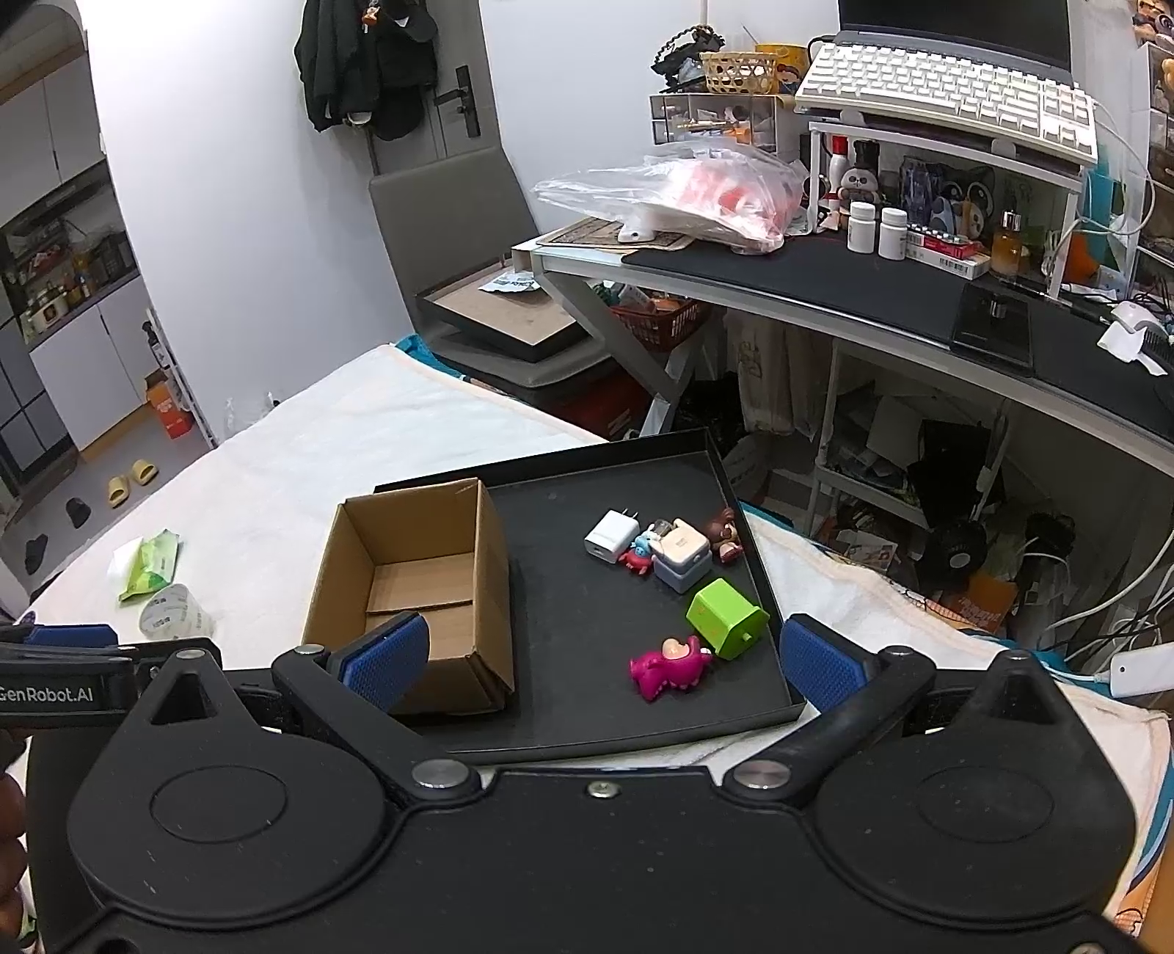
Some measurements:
[request] Is the breadth of the green block smaller than 9.6 centimeters? Return a boolean.
[reply] True
[request] Could you estimate how far the green block is from the camera?
[reply] About 40.4 centimeters.
[request] How far away from the viewer does the white charger sit?
[reply] About 51.9 centimeters.
